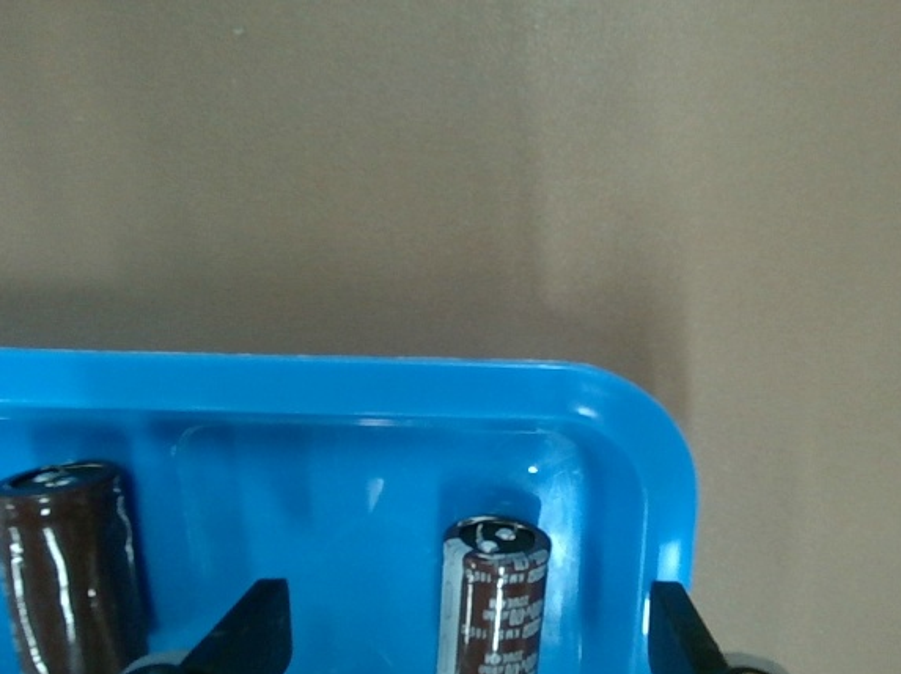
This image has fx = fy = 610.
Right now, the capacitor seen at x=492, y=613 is 0.01 m from the gripper tips.
